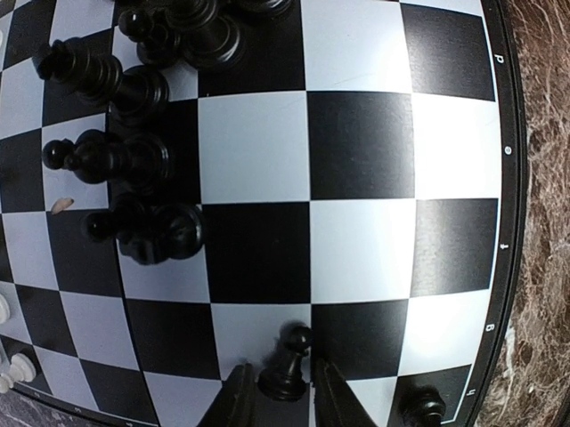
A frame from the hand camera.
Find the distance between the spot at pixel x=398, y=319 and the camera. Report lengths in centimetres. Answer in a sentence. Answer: Its depth is about 8.9 cm.
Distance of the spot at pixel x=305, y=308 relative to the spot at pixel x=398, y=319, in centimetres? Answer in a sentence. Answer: The distance is about 3.1 cm.
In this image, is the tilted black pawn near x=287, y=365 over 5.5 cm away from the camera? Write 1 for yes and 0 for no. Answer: 1
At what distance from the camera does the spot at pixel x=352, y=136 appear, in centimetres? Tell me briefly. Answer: 8.2 cm, roughly.
